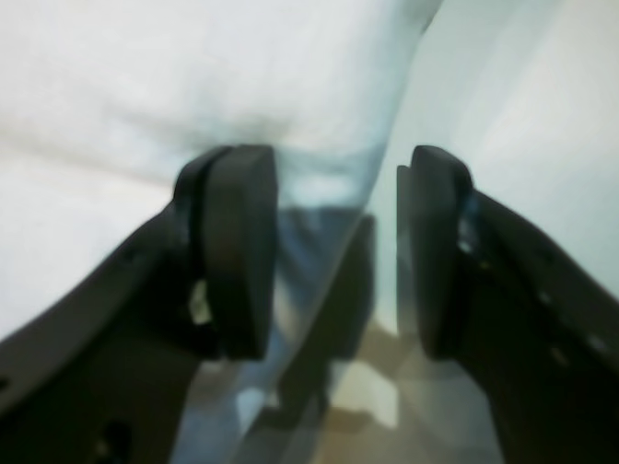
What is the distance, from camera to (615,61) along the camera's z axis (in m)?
0.140

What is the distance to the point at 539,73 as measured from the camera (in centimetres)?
14.4

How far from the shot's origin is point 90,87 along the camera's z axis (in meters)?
0.135

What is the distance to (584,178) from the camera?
0.141 m

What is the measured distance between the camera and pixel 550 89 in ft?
0.471

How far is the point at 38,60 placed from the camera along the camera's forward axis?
0.139 meters

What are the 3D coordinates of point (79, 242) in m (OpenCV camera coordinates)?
(-0.058, 0.002, 0.137)

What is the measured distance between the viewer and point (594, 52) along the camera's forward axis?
0.463 feet

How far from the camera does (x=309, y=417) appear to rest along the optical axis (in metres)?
0.152

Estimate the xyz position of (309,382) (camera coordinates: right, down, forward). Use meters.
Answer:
(0.001, 0.044, 0.151)

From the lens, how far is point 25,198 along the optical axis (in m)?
0.141
